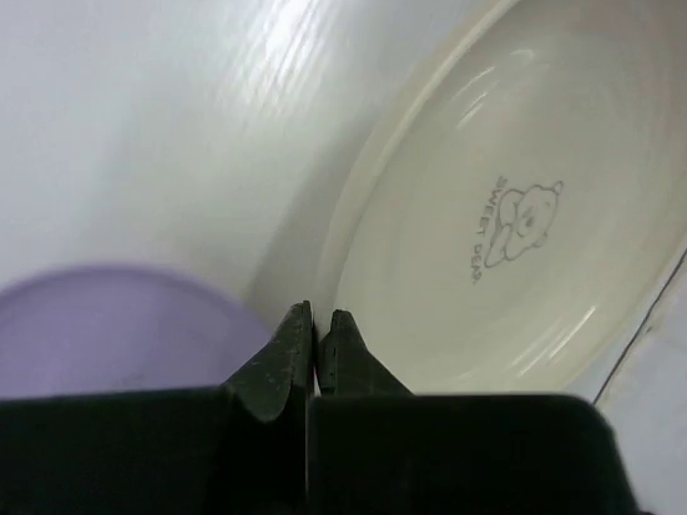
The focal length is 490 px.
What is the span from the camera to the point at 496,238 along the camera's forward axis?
7.16 inches

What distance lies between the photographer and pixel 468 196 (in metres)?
0.16

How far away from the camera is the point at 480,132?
151mm

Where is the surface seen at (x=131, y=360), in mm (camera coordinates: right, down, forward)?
(-119, 58, 275)

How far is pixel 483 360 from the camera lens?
0.21 m

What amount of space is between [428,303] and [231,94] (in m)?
0.16

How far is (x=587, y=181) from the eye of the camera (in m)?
0.19

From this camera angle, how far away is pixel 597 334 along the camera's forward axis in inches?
8.78

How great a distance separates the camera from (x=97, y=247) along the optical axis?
10.33 inches

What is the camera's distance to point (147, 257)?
0.27 m

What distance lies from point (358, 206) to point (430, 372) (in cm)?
9.6

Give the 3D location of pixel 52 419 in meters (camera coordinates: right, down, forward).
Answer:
(-0.020, 0.011, 0.034)

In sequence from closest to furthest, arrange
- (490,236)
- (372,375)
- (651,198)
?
(372,375)
(490,236)
(651,198)

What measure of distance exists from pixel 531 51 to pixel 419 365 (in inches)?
4.59

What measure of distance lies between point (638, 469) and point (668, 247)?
228mm

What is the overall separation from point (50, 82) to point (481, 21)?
0.22 meters

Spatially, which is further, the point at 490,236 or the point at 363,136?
the point at 363,136

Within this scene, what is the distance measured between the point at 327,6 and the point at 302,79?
39 millimetres

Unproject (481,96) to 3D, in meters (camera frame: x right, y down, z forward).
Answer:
(0.041, -0.047, 0.142)

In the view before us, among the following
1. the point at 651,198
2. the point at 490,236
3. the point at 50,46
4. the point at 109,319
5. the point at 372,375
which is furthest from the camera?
the point at 109,319

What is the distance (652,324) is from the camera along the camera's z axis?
33.3cm

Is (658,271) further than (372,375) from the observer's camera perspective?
Yes

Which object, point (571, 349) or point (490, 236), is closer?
point (490, 236)
